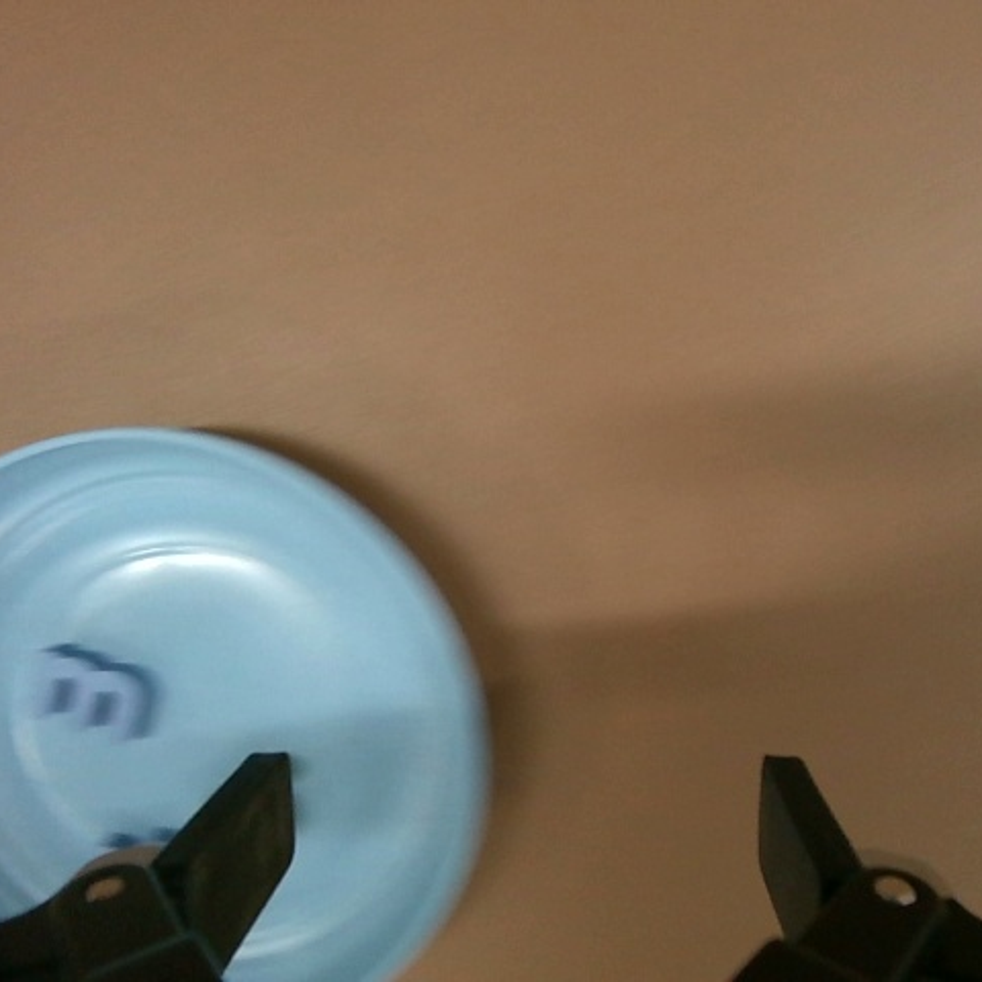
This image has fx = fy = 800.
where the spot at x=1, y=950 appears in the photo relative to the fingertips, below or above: Below.
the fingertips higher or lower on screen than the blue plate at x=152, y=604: Lower.
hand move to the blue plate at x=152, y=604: 5.1 inches left; 0.8 inches up; 3.8 inches forward.
